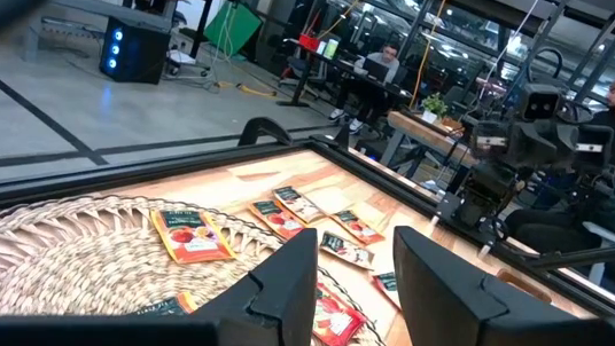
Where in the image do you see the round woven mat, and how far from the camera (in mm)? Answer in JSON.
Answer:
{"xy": [59, 257], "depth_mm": 294}

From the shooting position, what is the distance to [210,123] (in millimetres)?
3168

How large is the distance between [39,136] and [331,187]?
199.0 centimetres

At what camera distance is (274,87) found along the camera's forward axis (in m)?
4.269

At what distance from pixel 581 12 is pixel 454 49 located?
3.393ft

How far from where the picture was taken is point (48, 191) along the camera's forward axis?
0.352 m

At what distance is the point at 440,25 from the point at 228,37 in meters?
2.241

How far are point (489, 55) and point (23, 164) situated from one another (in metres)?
3.564

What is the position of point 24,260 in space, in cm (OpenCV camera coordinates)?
(-20.8, 6.5, 28.0)

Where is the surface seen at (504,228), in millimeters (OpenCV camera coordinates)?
(404, 114, 738)

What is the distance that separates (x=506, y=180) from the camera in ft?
2.118

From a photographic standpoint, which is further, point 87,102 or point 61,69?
point 61,69

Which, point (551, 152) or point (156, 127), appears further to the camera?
point (156, 127)

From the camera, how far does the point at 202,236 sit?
37.8 cm

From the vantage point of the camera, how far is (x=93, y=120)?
241.6 cm

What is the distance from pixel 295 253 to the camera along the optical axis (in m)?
0.086

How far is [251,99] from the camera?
406.9 centimetres

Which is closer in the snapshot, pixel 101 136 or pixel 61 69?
pixel 101 136
